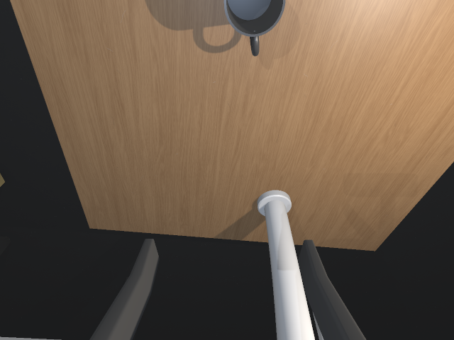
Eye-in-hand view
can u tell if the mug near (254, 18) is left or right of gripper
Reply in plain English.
Right.
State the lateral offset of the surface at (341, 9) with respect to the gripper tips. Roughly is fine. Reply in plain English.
Approximately 7 inches right.
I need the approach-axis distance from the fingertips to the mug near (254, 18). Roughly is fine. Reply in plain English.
15 inches along the approach axis.
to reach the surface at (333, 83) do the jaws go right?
Yes.
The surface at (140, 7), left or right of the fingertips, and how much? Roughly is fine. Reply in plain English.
From here, 6 inches left.
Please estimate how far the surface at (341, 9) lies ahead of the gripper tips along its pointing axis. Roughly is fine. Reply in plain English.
Looks like 16 inches.
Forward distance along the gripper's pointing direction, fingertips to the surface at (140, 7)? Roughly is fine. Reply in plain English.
I'd say 16 inches.
